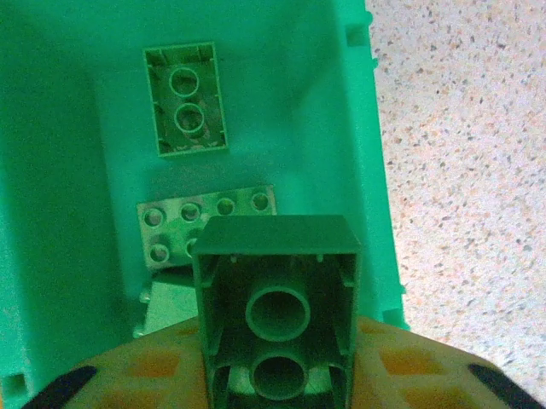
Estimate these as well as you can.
For someone behind the camera facing the same way, is the green bin @ (358, 128) on their right-hand side?
Answer:
yes
Suppose someone pokes the green bin @ (358, 128) so it slides left in the picture; does it go away from the centre or toward the centre of the frame?
Answer:
toward the centre
